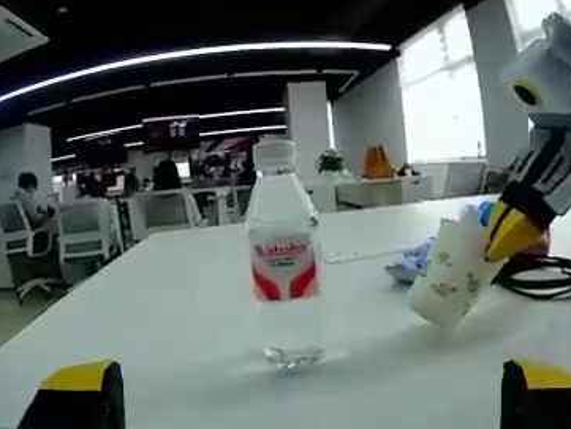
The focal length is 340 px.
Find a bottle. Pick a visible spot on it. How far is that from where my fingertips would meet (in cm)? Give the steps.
Where the fingertips would meet: pixel (314, 341), depth ≈ 12.4 cm
Bottle: pixel (282, 220), depth ≈ 23.3 cm
Forward = object depth − fingertip depth = 23.3 − 12.4 = 10.9 cm
Right of the fingertips ≈ -2.4 cm
Down from the fingertips ≈ -4.4 cm
Distance = √(forward² + right² + down²) = √(10.9² + (-2.4)² + (-4.4)²) = 12.0 cm
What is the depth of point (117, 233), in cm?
326.3
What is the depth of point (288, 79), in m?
5.645
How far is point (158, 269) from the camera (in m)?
0.591
